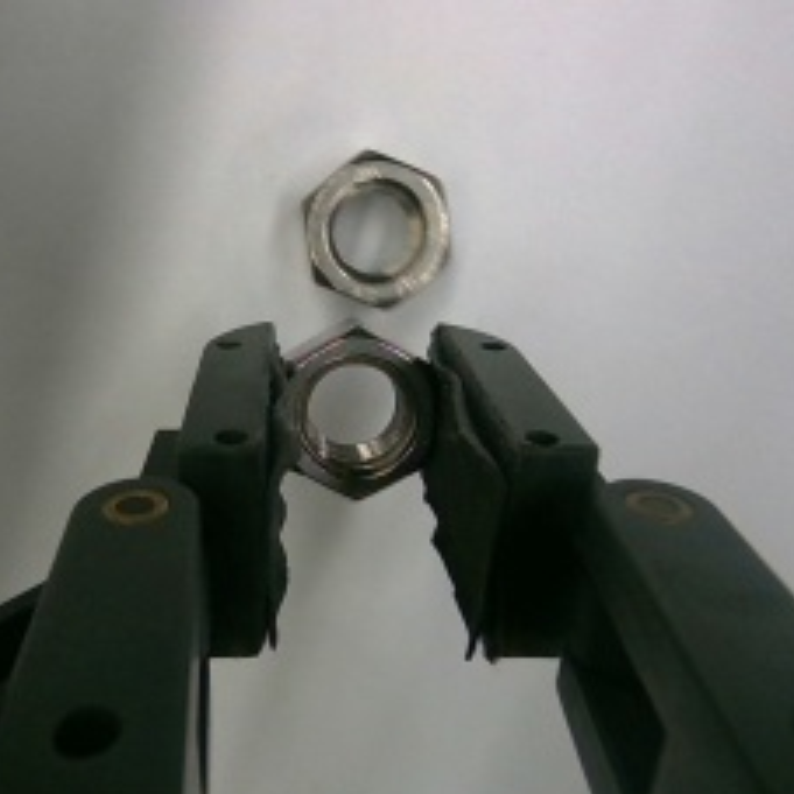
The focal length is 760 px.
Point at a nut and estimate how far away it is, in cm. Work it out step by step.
Pixel: (372, 173)
Opposite edges: (377, 155), (377, 306)
Size in pixels = 306 - 155 = 151 px
Real size ≈ 2.2 cm
Depth = focal length · real size / size in pixels = 760 · 2.2 / 151 = 11.1 cm
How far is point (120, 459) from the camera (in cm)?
13.4
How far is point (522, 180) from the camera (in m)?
0.127
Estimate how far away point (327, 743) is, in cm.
14.9
